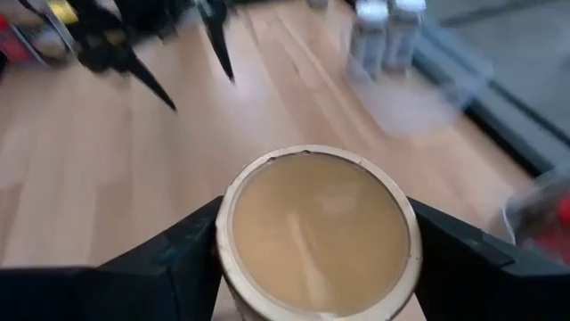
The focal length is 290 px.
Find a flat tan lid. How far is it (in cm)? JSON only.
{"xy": [317, 229], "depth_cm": 9.5}
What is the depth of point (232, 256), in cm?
7.9
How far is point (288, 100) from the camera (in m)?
0.463
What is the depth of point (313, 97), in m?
0.465
